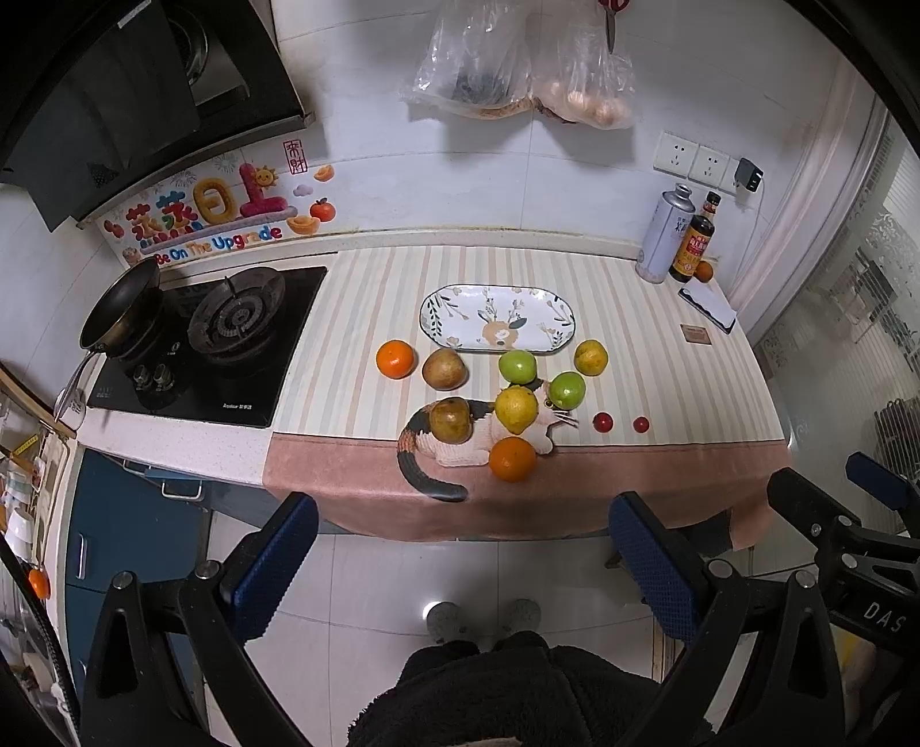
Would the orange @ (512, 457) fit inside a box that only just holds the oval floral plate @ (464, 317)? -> Yes.
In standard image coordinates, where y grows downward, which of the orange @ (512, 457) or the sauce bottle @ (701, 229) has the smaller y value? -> The sauce bottle.
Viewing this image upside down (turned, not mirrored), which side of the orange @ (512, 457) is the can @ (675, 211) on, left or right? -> Left.
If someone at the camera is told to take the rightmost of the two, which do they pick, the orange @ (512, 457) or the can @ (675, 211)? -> The can.
